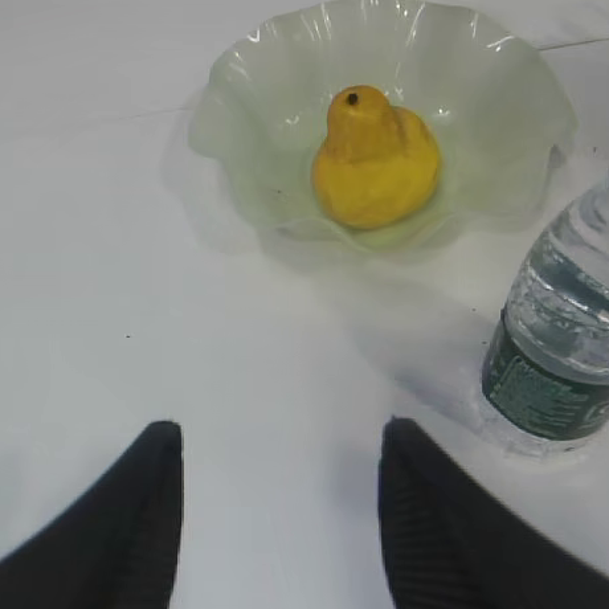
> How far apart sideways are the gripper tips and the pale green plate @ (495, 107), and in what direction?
right by 14.0 centimeters
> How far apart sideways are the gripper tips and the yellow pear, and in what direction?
right by 5.6 centimeters
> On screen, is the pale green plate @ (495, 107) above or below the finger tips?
above
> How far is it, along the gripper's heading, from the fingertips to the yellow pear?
25.5 centimeters
